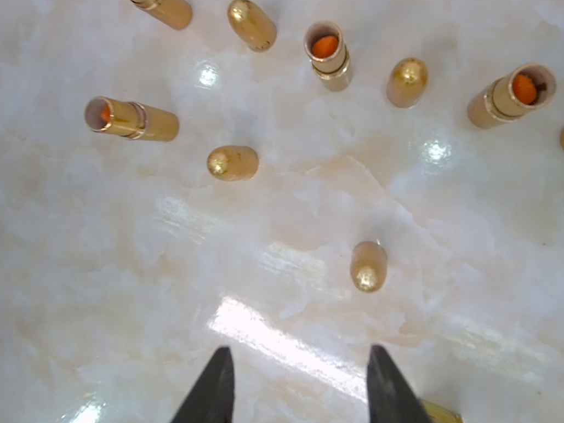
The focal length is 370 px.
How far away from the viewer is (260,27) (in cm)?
18.4

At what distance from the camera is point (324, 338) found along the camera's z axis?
0.212m

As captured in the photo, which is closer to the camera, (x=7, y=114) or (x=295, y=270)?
(x=295, y=270)

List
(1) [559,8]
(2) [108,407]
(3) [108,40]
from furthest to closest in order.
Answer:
(2) [108,407], (3) [108,40], (1) [559,8]

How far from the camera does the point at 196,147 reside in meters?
0.220

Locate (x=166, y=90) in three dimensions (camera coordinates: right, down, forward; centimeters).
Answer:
(-7.0, -7.0, 22.1)

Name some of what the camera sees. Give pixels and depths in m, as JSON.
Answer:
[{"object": "gold cap", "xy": [369, 267], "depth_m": 0.171}]

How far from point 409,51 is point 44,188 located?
0.786ft

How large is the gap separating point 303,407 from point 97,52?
234 mm

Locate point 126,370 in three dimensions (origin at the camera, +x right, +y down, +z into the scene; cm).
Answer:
(-9.5, 8.9, 24.4)

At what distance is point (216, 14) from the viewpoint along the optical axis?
0.209 metres

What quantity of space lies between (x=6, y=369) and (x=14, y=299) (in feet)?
0.142

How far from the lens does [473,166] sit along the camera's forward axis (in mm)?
185

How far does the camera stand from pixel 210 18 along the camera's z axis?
0.210 m

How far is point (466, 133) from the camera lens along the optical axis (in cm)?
18.4

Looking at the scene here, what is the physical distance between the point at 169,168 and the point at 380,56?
0.138 metres

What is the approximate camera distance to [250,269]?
0.718 feet

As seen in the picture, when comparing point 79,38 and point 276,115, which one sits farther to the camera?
point 79,38
